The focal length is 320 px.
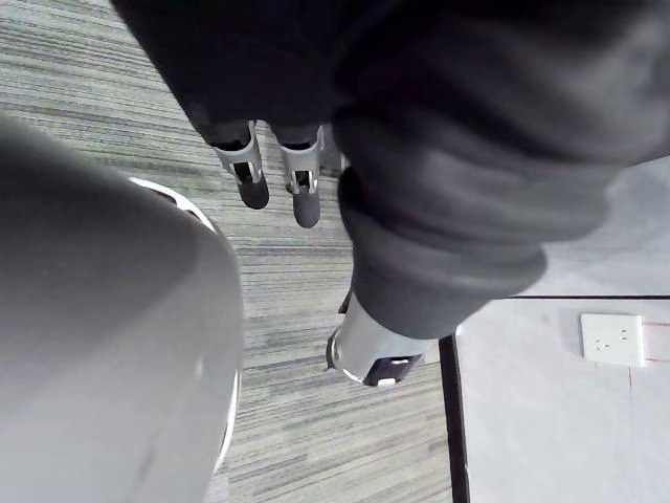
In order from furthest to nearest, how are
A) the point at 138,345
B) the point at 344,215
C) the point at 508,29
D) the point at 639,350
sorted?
the point at 639,350 > the point at 138,345 > the point at 344,215 > the point at 508,29

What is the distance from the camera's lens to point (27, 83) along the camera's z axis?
456 millimetres

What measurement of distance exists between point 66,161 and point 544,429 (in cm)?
81.4

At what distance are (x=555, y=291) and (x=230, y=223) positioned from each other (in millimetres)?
632

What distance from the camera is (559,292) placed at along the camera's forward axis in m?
0.61

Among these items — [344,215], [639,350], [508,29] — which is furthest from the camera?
[639,350]

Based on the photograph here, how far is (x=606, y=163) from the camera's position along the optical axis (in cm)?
4.4

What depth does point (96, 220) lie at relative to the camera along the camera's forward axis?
89 millimetres

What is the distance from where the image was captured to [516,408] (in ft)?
2.26

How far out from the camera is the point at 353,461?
68.2cm

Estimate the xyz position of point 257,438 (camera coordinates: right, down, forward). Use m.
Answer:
(-0.156, 0.319, 0.587)

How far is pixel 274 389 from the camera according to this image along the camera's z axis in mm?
609

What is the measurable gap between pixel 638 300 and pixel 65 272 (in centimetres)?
69.7

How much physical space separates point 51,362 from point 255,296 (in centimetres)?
57.9

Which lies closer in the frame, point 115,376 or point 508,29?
point 508,29

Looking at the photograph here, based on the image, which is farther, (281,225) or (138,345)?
(281,225)

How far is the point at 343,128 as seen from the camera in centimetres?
5.2

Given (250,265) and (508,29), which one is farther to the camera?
(250,265)

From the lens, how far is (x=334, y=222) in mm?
705

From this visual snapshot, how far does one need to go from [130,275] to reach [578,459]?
2.573 feet

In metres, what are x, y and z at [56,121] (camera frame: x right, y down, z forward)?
(-0.423, -0.210, 0.471)

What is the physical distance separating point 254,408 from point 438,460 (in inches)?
19.99

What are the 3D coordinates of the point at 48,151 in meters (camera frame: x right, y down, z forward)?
(-0.080, -0.031, 0.087)
